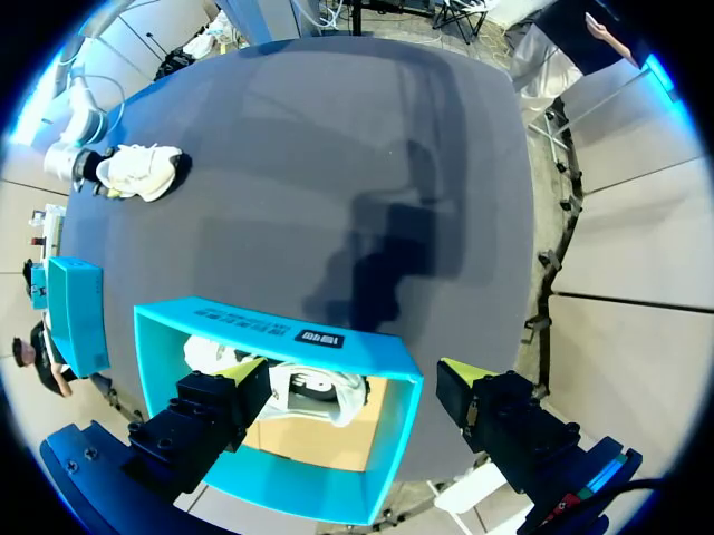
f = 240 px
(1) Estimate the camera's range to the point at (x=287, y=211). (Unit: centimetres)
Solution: 34.8 cm
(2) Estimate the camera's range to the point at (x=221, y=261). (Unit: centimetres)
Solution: 35.1 cm
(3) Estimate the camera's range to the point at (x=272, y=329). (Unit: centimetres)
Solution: 27.9 cm
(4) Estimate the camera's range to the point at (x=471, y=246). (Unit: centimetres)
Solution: 34.2 cm
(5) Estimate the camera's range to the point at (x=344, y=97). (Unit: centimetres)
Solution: 34.7 cm
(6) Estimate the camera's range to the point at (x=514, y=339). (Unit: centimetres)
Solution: 33.9 cm
